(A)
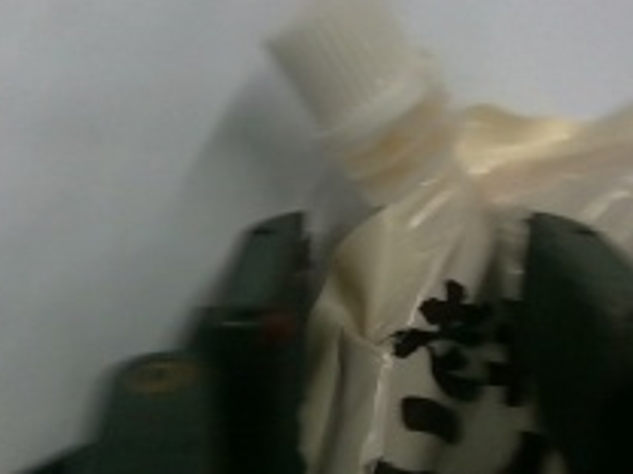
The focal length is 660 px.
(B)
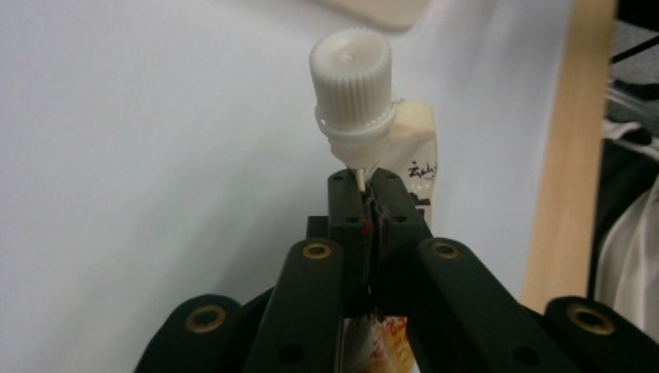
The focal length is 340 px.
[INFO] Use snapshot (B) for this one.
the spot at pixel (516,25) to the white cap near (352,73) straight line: 27.0 centimeters
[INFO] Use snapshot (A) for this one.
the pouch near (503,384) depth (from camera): 8.1 centimeters
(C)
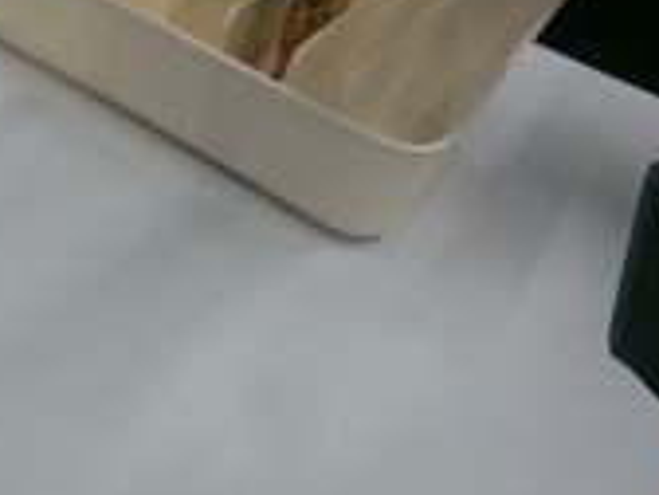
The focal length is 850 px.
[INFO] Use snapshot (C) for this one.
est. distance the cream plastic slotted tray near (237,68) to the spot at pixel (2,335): 12.5 centimeters
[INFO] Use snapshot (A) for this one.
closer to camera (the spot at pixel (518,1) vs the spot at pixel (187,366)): the spot at pixel (187,366)
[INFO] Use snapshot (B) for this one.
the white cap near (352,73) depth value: 7.1 centimeters
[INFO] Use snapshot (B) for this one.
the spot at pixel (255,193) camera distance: 19.0 centimeters
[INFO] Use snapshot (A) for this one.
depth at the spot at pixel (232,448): 7.3 centimeters
